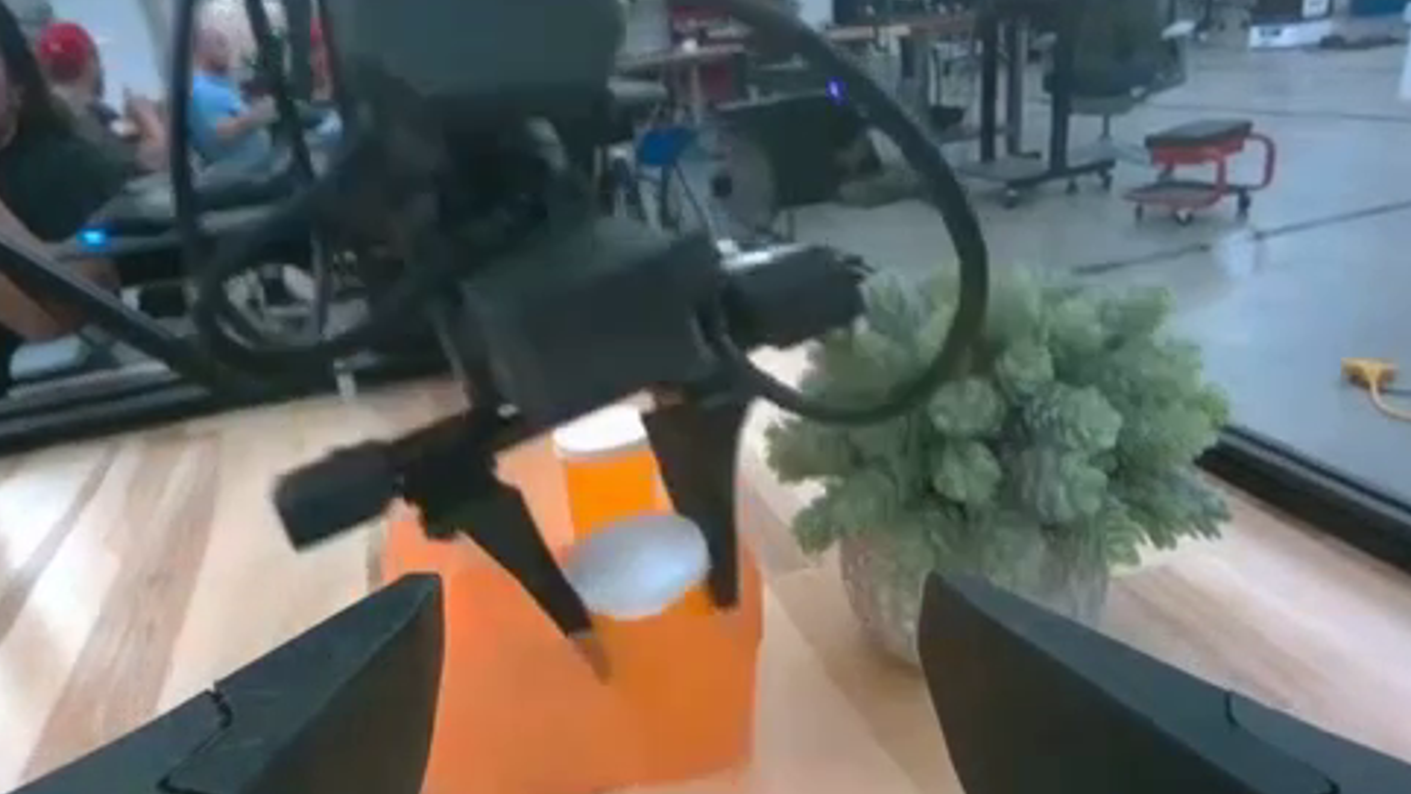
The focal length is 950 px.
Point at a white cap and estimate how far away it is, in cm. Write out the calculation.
Location: (639, 561)
Edge pixels: (586, 600), (696, 527)
Size in the image = sqrt((696 - 586)^2 + (600 - 527)^2) = 132 px
Actual size: about 4.1 cm
Distance from the camera = focal length * actual size / size in the image = 950 * 4.1 / 132 = 29.5 cm
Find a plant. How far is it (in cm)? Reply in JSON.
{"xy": [1031, 473], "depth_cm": 28.7}
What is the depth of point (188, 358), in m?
0.705
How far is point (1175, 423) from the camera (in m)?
0.293
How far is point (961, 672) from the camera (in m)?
0.096
